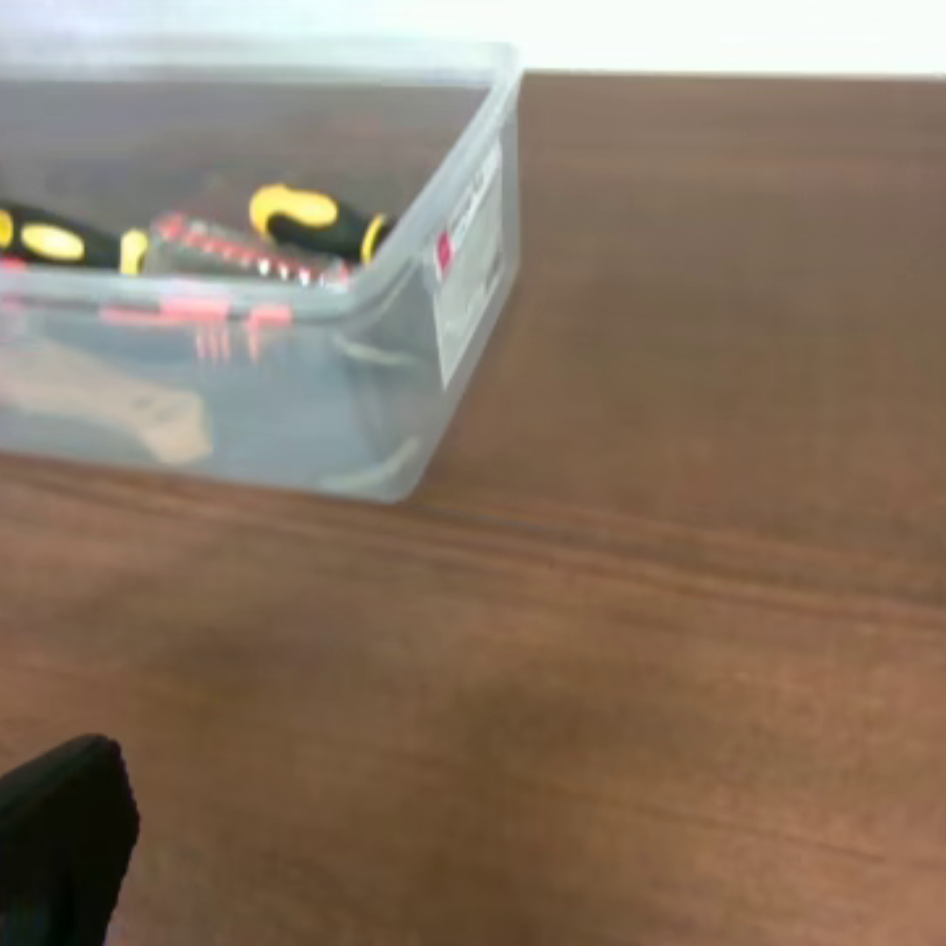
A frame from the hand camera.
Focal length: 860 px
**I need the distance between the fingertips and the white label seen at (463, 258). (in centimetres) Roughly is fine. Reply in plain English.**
The fingertips are 24 cm from the white label seen at (463, 258).

